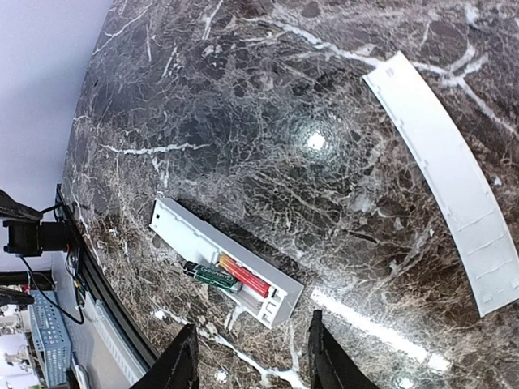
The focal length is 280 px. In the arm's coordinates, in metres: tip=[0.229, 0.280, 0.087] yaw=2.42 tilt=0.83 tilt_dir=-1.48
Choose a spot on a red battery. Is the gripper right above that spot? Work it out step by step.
Red battery: at (245, 278)
Where the gripper would land: (335, 290)
Gap right in the image ≈ -0.052 m
Gap up in the image ≈ 0.006 m
Image right, in the arm's axes = (cos(yaw), sin(yaw)) = (cos(2.42), sin(2.42)) = (-0.751, 0.661)
Image up, in the arm's axes = (-sin(yaw), cos(yaw)) = (-0.661, -0.751)
Move = gap right · image right + gap up · image up = -0.052 · (-0.751, 0.661) + 0.006 · (-0.661, -0.751) = (0.035, -0.039) m
New position = tip + move = (0.229, 0.280) + (0.035, -0.039) = (0.264, 0.241) m
Length of the move = √(0.035² + (-0.039)²) = 0.052 m
Lined up (within 0.02 m)? 0.052 ≥ 0.02, so no
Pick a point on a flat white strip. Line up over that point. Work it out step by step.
Flat white strip: at (446, 173)
Where the gripper would land: (335, 290)
Gap right in the image ≈ 0.066 m
Gap up in the image ≈ 0.065 m
Image right, in the arm's axes = (cos(yaw), sin(yaw)) = (cos(2.42), sin(2.42)) = (-0.751, 0.661)
Image up, in the arm's axes = (-sin(yaw), cos(yaw)) = (-0.661, -0.751)
Move = gap right · image right + gap up · image up = 0.066 · (-0.751, 0.661) + 0.065 · (-0.661, -0.751) = (-0.093, -0.005) m
New position = tip + move = (0.229, 0.280) + (-0.093, -0.005) = (0.136, 0.275) m
Length of the move = √((-0.093)² + (-0.005)²) = 0.093 m
Lined up already (within 0.02 m)? 0.093 ≥ 0.02, so no
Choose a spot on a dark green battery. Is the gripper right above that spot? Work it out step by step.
Dark green battery: at (212, 276)
Where the gripper would land: (335, 290)
Gap right in the image ≈ -0.075 m
Gap up in the image ≈ 0.005 m
Image right, in the arm's axes = (cos(yaw), sin(yaw)) = (cos(2.42), sin(2.42)) = (-0.751, 0.661)
Image up, in the arm's axes = (-sin(yaw), cos(yaw)) = (-0.661, -0.751)
Move = gap right · image right + gap up · image up = -0.075 · (-0.751, 0.661) + 0.005 · (-0.661, -0.751) = (0.053, -0.053) m
New position = tip + move = (0.229, 0.280) + (0.053, -0.053) = (0.282, 0.227) m
Length of the move = √(0.053² + (-0.053)²) = 0.075 m
Lined up (within 0.02 m)? 0.075 ≥ 0.02, so no
